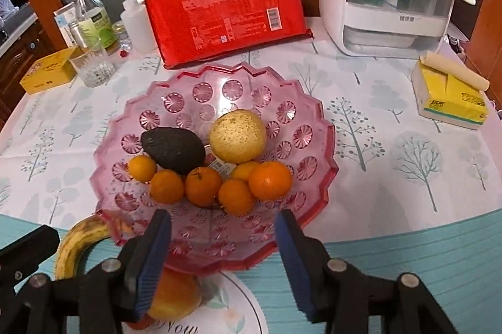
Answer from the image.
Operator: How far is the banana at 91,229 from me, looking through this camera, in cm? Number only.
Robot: 27.7
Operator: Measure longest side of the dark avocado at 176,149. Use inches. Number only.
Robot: 3.2
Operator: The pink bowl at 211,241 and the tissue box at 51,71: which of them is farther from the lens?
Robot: tissue box
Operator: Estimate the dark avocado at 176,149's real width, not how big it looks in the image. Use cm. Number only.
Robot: 5.0
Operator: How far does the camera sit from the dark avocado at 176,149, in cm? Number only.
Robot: 29.3
